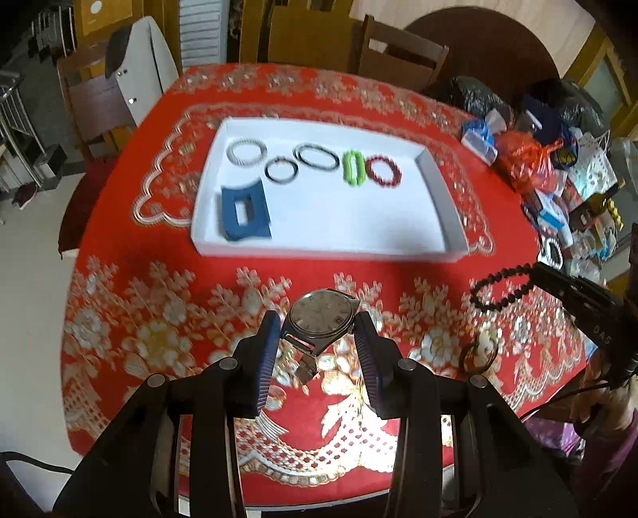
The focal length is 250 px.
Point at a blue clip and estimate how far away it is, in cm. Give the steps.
Location: (258, 227)
Edge pixels: (222, 217), (267, 207)
Span in pixels = √((267 - 222)² + (217 - 207)²) = 46 px
Physical span ≈ 4.8 cm
Depth = focal length · physical span / span in pixels = 250 · 4.8 / 46 = 26.1 cm
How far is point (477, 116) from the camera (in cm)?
68.6
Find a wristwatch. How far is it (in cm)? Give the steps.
Location: (322, 315)
Edge pixels: (290, 309), (332, 343)
Span in pixels = √((332 - 290)² + (343 - 309)²) = 54 px
Physical span ≈ 2.8 cm
Depth = focal length · physical span / span in pixels = 250 · 2.8 / 54 = 13.0 cm
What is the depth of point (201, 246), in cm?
22.7
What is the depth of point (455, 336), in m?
0.267
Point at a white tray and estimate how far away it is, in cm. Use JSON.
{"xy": [319, 216], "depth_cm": 29.4}
